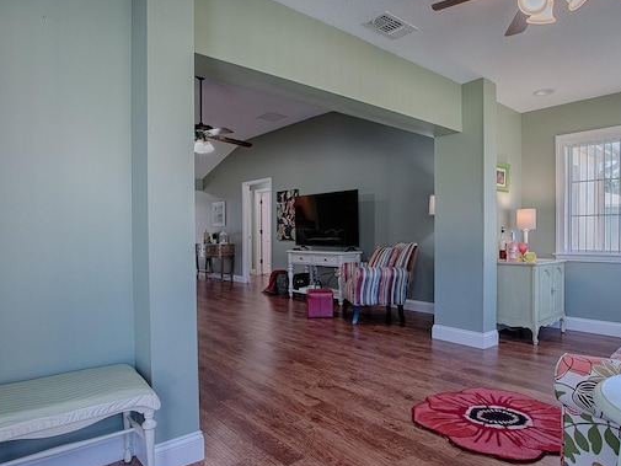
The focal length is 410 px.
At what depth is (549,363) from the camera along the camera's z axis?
341 cm

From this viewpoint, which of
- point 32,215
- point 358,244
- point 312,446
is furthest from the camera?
point 358,244

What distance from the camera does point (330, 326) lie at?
478 cm

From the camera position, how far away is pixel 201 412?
8.11 feet

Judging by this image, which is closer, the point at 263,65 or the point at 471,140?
the point at 263,65

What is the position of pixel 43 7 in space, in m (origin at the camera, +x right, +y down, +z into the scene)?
(-1.13, -0.95, 1.76)

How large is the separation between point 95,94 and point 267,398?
2.01 meters

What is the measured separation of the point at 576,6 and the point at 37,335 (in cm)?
286

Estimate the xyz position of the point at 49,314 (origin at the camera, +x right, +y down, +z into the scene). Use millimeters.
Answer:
(-1124, 351, 1761)

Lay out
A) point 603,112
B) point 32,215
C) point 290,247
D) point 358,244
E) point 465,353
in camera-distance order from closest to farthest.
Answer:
point 32,215
point 465,353
point 603,112
point 358,244
point 290,247

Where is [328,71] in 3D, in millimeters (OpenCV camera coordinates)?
(124, -1094, 2846)

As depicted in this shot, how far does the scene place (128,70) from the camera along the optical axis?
1976mm

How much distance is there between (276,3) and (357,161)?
3.93 m

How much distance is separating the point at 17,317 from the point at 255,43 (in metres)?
1.86

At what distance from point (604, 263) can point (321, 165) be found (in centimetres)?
416

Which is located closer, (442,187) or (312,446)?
(312,446)

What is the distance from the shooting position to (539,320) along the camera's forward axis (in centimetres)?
406

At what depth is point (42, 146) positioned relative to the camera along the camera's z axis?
1.75 meters

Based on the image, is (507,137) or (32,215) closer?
(32,215)

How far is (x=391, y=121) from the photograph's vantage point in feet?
12.0

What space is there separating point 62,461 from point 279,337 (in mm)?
2595

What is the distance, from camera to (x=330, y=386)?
288cm

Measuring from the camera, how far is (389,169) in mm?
5913
